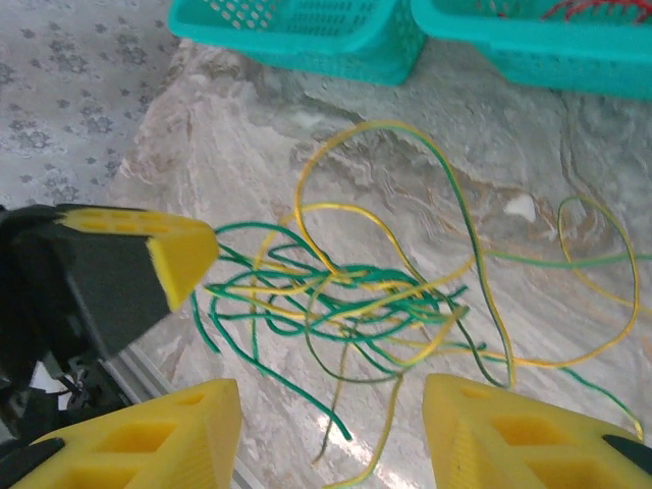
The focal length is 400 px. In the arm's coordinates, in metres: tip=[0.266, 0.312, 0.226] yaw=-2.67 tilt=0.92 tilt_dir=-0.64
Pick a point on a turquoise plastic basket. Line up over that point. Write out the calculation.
Turquoise plastic basket: pixel (368, 41)
Where the gripper would land: (493, 389)
Offset right in the image ≈ -0.023 m
Offset up in the image ≈ 0.210 m
Image right, in the arm's axes = (cos(yaw), sin(yaw)) = (cos(-2.67), sin(-2.67)) = (-0.891, -0.454)
Image up, in the arm's axes = (-sin(yaw), cos(yaw)) = (0.454, -0.891)
Move = offset right · image right + offset up · image up = -0.023 · (-0.891, -0.454) + 0.210 · (0.454, -0.891) = (0.116, -0.177) m
Goal = tip + move = (0.266, 0.312) + (0.116, -0.177) = (0.382, 0.135) m
Length of the move = √(0.116² + (-0.177)²) = 0.212 m
Lined up to begin with (within 0.02 m)? 0.212 ≥ 0.02, so no
